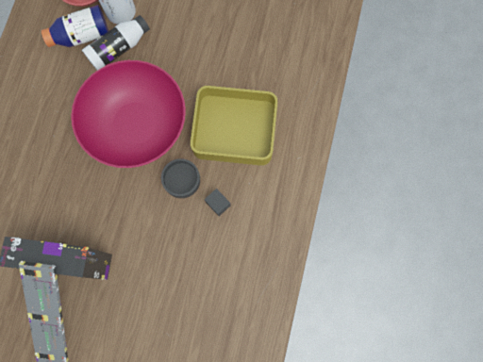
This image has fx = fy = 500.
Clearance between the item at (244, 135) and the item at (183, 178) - 0.6in
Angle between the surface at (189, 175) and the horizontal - 0 degrees
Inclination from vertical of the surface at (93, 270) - 0 degrees
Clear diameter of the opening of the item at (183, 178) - 2.2in
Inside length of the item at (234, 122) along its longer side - 5.0in
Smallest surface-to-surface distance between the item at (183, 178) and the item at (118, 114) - 0.7in
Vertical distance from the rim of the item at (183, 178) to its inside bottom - 0.6in
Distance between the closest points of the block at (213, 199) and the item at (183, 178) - 0.9in
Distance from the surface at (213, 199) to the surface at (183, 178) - 2.7in
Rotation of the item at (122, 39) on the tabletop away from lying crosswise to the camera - 39 degrees
